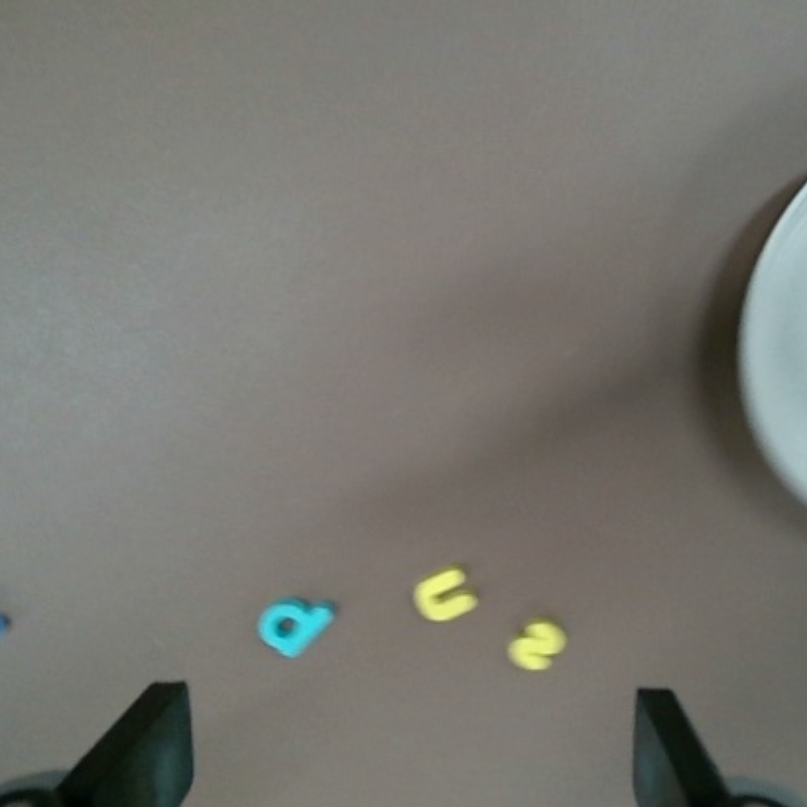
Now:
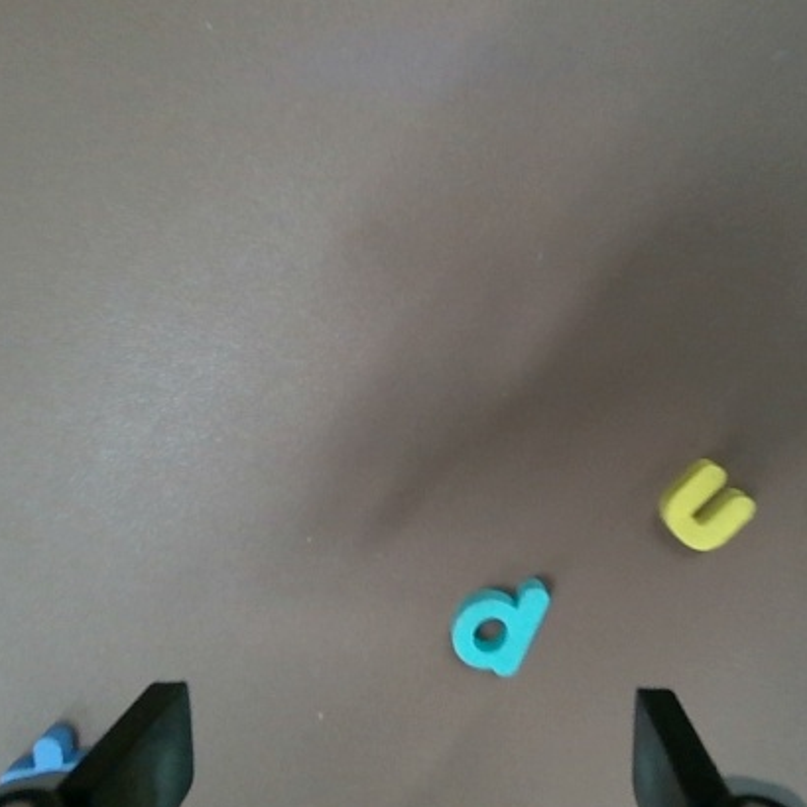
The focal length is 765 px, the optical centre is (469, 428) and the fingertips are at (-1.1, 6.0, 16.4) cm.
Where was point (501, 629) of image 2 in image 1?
[294, 626]
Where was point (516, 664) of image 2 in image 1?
[297, 651]
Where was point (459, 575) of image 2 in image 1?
[276, 583]
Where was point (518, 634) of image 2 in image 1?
[304, 633]
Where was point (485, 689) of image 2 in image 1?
[273, 661]
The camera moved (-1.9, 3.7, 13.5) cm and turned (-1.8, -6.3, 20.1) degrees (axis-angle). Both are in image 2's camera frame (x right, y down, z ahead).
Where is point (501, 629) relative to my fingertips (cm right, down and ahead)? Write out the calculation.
In image 1: (294, 626)
Lens distortion: small
Without the rotation = (294, 626) rotated by (1.8, 6.3, -20.1) degrees = (452, 631)
Parallax in x = 452 - 501 = -49 px
Pixels from centre = 452 - 469 = -17 px
Depth = (focal length * move right - pixels from centre * move ahead) / parallax = (765 * (-1.9) - (-17) * 13.5) / (-49) = (-1453.5 - (-229.5)) / (-49) = -1224 / (-49) = 25.0 cm
Right of the camera = (x - centre x) * depth / focal length = (501 - 469) * 25.0 / 765 = 1.0 cm
Down from the camera = (y - centre y) * depth / focal length = (629 - 428) * 25.0 / 765 = 6.6 cm
Offset = (right, down, depth) - fingertips = (1.0, 6.6, 25.0) - (-1.1, 6.0, 16.4) = (2.1, 0.6, 8.6) cm
Between the fingers? no
